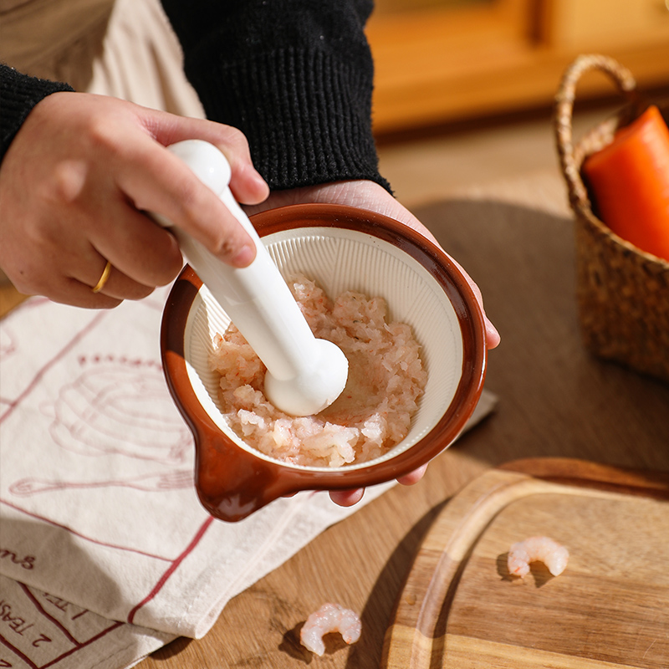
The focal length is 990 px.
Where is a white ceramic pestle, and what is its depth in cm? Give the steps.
Position in the image: (263, 303)
Edge pixels: (175, 145), (320, 411)
Apparent size = sqrt((320 - 175)^2 + (411 - 145)^2) = 303 px
Physical size ≈ 12.8 cm
Depth = focal length * physical size / apparent size = 990 * 12.8 / 303 = 41.8 cm
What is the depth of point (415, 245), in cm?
44.0
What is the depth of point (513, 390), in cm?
57.9
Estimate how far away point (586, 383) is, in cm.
58.0
